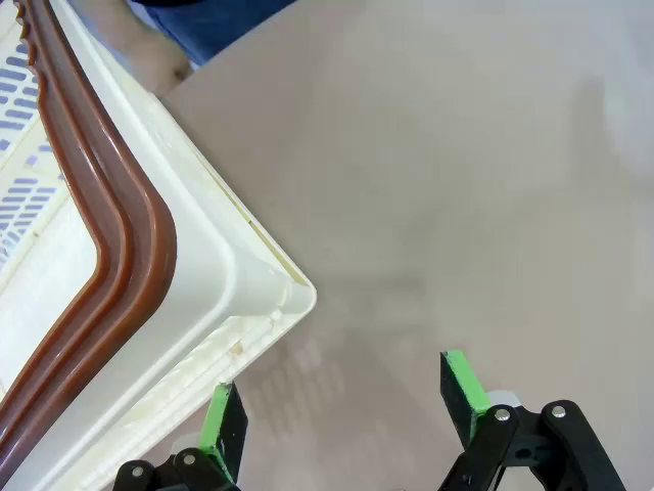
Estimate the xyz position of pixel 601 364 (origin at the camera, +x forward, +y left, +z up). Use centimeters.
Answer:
(22.9, -22.6, -8.9)

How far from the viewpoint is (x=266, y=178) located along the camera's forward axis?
0.269 metres

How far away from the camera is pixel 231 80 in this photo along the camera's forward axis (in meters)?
0.285

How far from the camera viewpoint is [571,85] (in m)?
0.268

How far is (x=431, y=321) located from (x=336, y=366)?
7.2cm

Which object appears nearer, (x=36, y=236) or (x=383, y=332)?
(x=383, y=332)

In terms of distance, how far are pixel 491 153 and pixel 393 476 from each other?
0.827 ft

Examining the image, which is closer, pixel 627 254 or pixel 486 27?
pixel 627 254

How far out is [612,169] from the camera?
0.253 meters

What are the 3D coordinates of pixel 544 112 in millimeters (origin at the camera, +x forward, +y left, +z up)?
(265, -194, 123)

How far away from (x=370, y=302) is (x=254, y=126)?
16.0cm

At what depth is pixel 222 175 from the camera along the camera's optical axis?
0.890ft

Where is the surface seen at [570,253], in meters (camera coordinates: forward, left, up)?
(0.246, -0.196, 0.000)

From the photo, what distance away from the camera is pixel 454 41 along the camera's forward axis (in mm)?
280

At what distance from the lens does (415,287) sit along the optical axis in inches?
9.84

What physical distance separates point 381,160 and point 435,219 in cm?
5.9

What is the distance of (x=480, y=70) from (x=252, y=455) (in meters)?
0.360

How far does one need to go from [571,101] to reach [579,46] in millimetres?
87

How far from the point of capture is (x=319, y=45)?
0.938 ft

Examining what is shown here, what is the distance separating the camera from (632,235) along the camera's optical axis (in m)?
0.243
